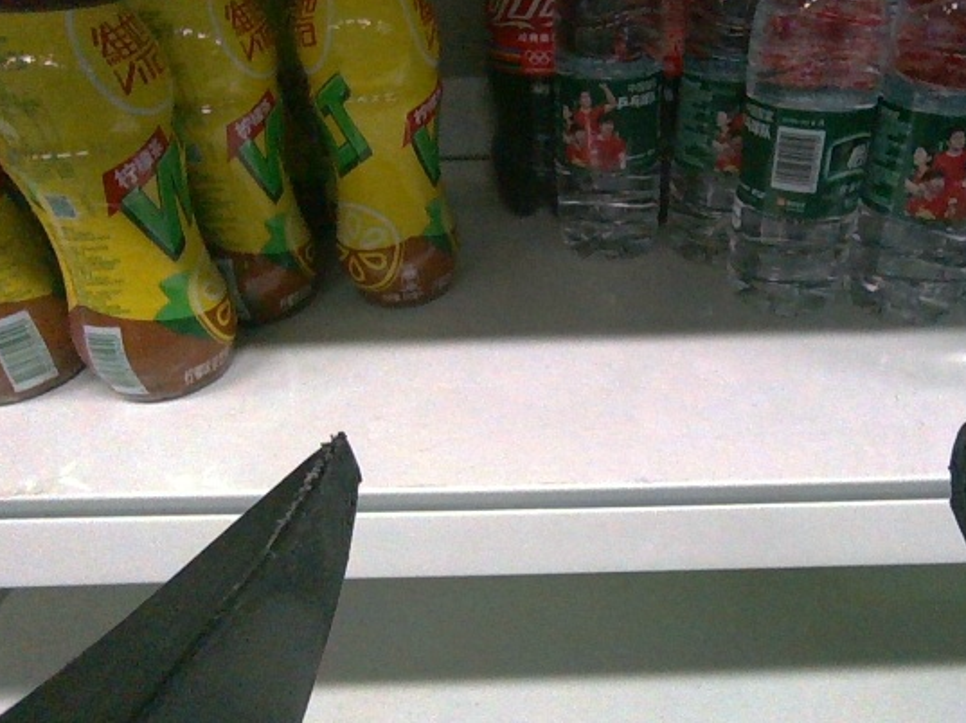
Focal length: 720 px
Input: Distance from the jaw tips to the yellow drink bottles at pixel column 211, row 112 along the approach axis, in centimetres? Roughly is fine. Just the number.
Output: 25
Input: I'm aiming for the yellow drink bottles at pixel column 211, row 112: left or right from here?
Output: left
